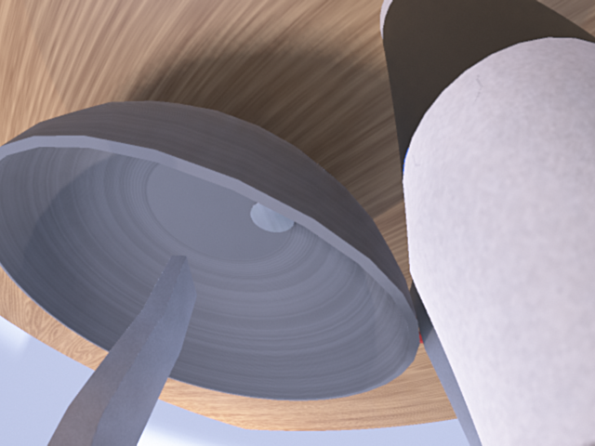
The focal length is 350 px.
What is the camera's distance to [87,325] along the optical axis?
176 mm

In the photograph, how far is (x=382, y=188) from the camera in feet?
0.49

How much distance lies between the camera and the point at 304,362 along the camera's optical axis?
0.615 ft

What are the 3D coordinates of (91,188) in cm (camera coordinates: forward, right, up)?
(15.1, -10.1, 1.7)

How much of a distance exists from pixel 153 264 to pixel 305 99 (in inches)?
5.41

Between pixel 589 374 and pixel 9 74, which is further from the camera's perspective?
pixel 9 74

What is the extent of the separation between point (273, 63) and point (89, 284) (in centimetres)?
15.9

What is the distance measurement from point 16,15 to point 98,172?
0.09 meters

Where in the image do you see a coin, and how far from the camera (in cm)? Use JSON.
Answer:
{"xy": [270, 218], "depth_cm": 16.4}

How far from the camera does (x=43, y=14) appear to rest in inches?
3.95

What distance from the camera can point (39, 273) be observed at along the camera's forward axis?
0.15 m

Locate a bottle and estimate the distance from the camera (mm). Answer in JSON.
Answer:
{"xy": [547, 223], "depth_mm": 21}

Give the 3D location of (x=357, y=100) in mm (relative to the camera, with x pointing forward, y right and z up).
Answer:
(119, 22, 44)

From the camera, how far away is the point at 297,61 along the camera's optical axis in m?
0.11

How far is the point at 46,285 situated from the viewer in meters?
0.15

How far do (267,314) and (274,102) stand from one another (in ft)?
0.42

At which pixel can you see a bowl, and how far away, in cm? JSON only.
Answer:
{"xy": [244, 272], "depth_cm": 20.4}

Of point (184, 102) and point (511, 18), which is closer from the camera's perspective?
point (511, 18)

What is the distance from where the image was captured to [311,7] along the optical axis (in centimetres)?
9.6
